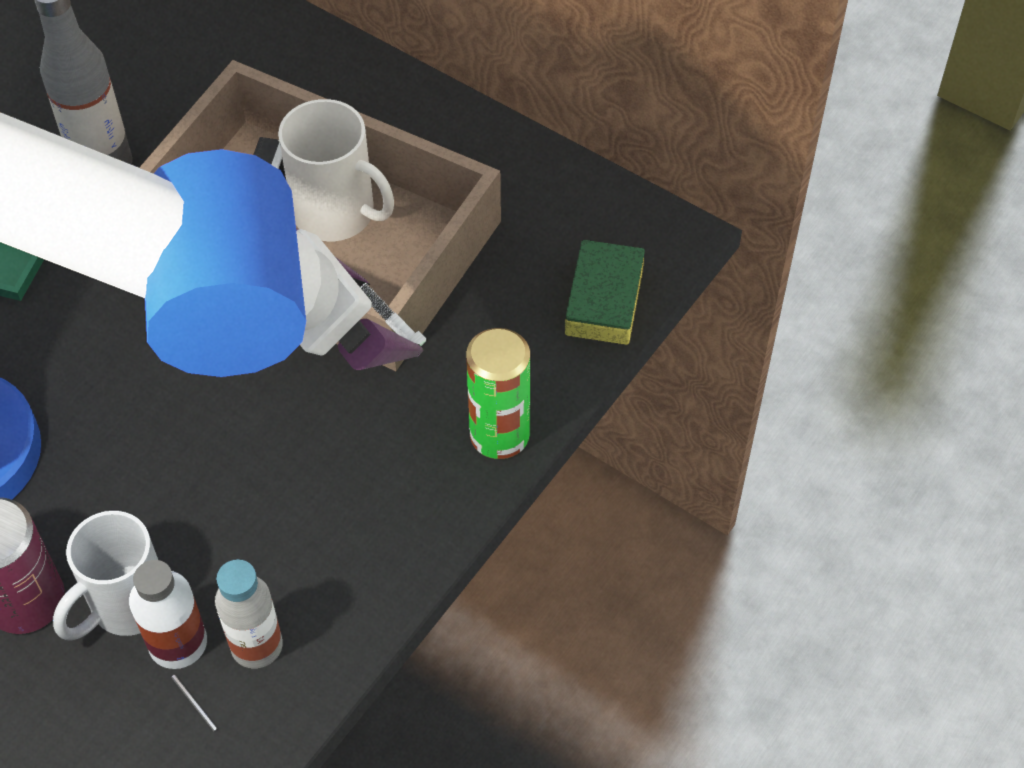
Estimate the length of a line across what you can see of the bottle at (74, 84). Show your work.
Physical size ~ 5.9 cm
Edges: (47, 92), (108, 74)
Size in pixels = sqrt((108 - 47)**2 + (92 - 74)**2) = 64 px
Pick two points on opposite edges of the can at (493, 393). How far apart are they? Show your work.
Physical size ~ 5.1 cm
Edges: (468, 393), (529, 393)
Size in pixels = 529 - 468 = 61 px
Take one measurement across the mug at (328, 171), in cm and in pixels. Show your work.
Physical size ~ 13.4 cm
Edges: (301, 104), (354, 234)
Size in pixels = sqrt((354 - 301)**2 + (234 - 104)**2) = 140 px
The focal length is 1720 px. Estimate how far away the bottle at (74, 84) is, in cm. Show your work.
Depth = focal length * physical size / size in pixels = 1720 * 5.9 / 64 = 158.6 cm
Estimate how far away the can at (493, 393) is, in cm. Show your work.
Depth = focal length * physical size / size in pixels = 1720 * 5.1 / 61 = 143.8 cm
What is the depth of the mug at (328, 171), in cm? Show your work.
Depth = focal length * physical size / size in pixels = 1720 * 13.4 / 140 = 164.6 cm
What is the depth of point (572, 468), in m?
2.411
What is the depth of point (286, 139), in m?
1.609
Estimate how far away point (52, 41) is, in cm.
155.7
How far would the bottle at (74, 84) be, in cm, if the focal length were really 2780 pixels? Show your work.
Depth = focal length * physical size / size in pixels = 2780 * 5.9 / 64 = 256.3 cm
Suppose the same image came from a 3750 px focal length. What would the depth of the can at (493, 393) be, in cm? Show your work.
Depth = focal length * physical size / size in pixels = 3750 * 5.1 / 61 = 313.5 cm
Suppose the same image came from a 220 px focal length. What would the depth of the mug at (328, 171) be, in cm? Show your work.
Depth = focal length * physical size / size in pixels = 220 * 13.4 / 140 = 21.1 cm
